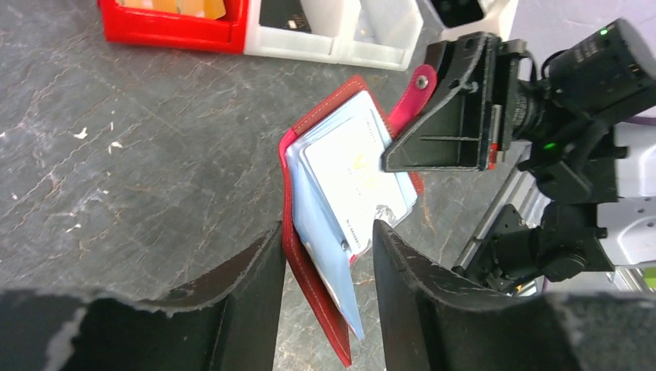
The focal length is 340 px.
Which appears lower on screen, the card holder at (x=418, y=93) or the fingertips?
The fingertips
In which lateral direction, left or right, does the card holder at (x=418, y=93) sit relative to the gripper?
Right
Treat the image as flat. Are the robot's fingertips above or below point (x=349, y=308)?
Above
